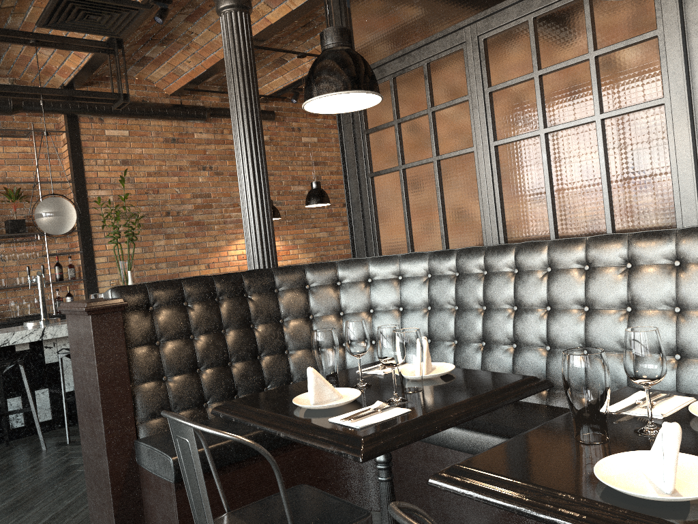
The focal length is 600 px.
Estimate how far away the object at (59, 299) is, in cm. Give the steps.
Opposite edges: (59, 288), (58, 314)
True size: about 29.9 cm
Size in the image = sqrt((59 - 58)^2 + (314 - 288)^2) = 26 px
Distance from the camera = focal length * true size / size in the image = 600 * 29.9 / 26 = 690.0 cm
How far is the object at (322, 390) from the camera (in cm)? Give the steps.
Opposite edges: (306, 369), (360, 395)
True size: about 20.2 cm
Size in the image = sqrt((360 - 306)^2 + (395 - 369)^2) = 60 px
Distance from the camera = focal length * true size / size in the image = 600 * 20.2 / 60 = 202.0 cm
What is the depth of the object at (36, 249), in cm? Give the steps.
Opposite edges: (36, 237), (37, 258)
True size: about 24.0 cm
Size in the image = sqrt((37 - 36)^2 + (258 - 237)^2) = 21 px
Distance from the camera = focal length * true size / size in the image = 600 * 24.0 / 21 = 685.7 cm
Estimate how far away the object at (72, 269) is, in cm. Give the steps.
Opposite edges: (70, 255), (72, 280)
True size: about 28.8 cm
Size in the image = sqrt((72 - 70)^2 + (280 - 255)^2) = 25 px
Distance from the camera = focal length * true size / size in the image = 600 * 28.8 / 25 = 691.2 cm
